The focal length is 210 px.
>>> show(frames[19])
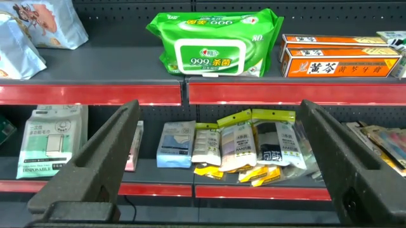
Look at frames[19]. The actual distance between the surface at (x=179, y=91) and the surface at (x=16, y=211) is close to 110.4cm.
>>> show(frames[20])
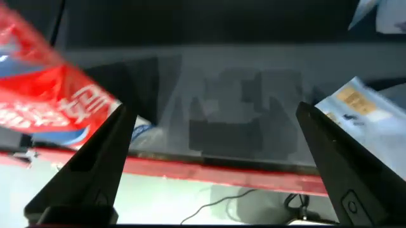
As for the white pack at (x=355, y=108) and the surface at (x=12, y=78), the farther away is the white pack at (x=355, y=108).
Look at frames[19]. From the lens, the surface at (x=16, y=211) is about 96.4cm away.
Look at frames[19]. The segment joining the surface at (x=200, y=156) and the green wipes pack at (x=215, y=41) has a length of 46.9cm.
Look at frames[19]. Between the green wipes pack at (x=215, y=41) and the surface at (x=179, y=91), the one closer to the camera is the green wipes pack at (x=215, y=41).
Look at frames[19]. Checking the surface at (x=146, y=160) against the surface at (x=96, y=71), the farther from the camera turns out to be the surface at (x=146, y=160).
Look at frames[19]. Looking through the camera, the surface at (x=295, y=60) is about 35.7cm away.
